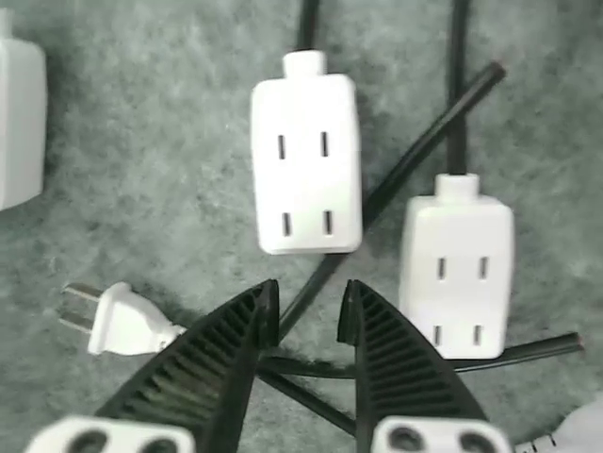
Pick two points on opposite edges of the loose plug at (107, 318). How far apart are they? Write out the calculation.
Real span ≈ 4.5 cm
Edge pixels: (60, 318), (168, 318)
Apparent span = 168 - 60 = 108 px
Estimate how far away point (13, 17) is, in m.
0.144
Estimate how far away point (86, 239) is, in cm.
16.2
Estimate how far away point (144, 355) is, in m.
0.173
